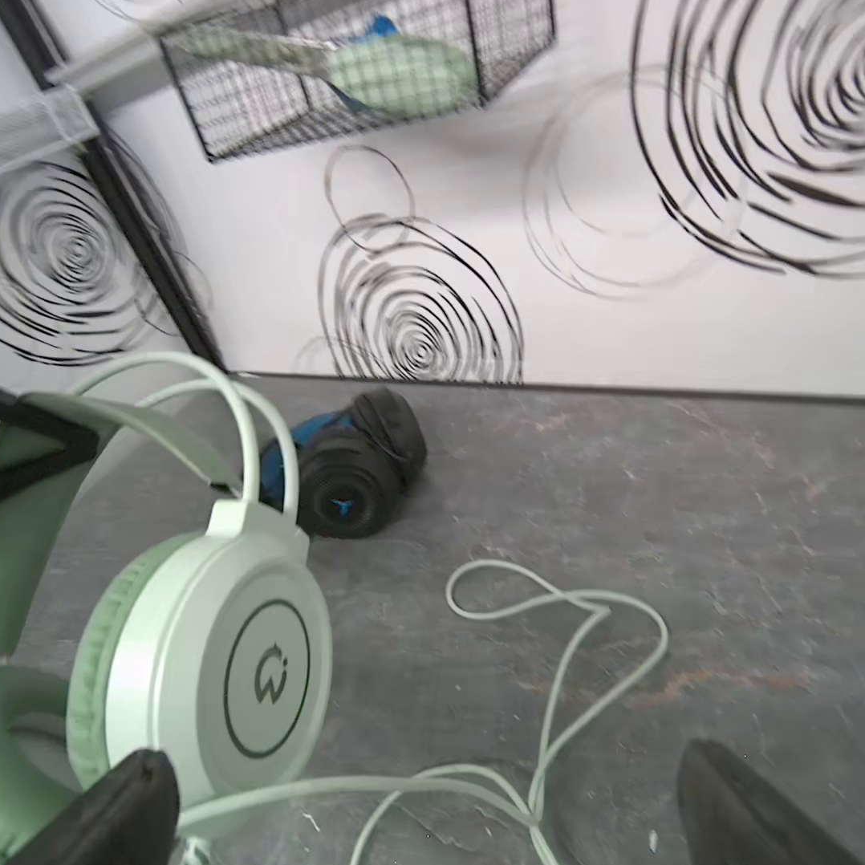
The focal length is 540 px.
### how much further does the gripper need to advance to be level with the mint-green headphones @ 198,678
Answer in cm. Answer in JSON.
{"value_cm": 6.4}

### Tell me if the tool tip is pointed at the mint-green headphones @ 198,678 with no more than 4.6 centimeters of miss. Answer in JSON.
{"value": false}

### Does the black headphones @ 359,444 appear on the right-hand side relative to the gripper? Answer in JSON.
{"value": false}

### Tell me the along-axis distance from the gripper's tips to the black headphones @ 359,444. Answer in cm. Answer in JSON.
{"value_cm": 37.9}

